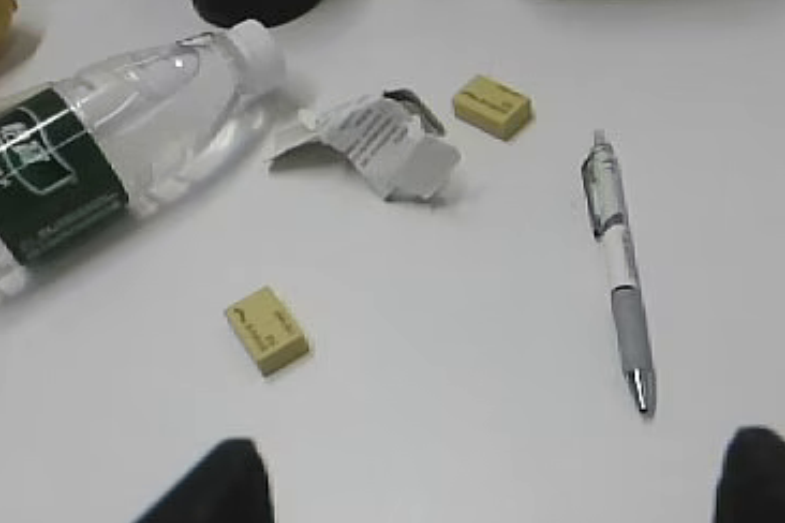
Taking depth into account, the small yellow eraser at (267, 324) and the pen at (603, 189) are 15.2 centimetres apart.
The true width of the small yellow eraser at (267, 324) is 2.2 centimetres.
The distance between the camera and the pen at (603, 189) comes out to 45.0 centimetres.
